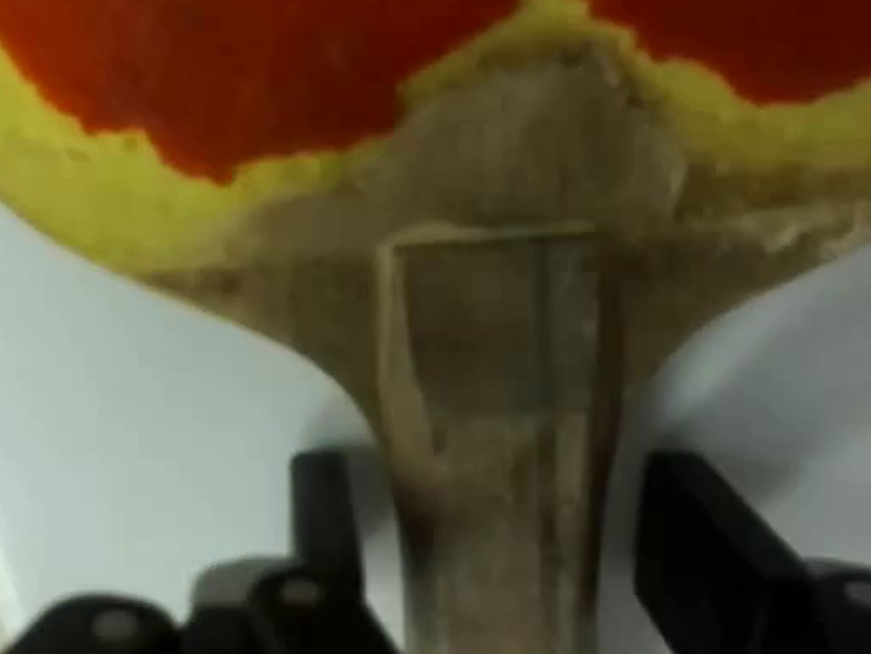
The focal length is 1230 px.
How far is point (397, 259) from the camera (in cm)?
13.6
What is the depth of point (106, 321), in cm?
14.8
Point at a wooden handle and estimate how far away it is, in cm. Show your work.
Pixel: (495, 407)
Opposite edges: (403, 517), (600, 509)
Size in the image = √((600 − 403)² + (517 − 509)²) = 197 px
True size ≈ 2.3 cm
Depth = focal length × true size ÷ size in the image = 1230 × 2.3 ÷ 197 = 14.4 cm
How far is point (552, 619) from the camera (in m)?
0.150
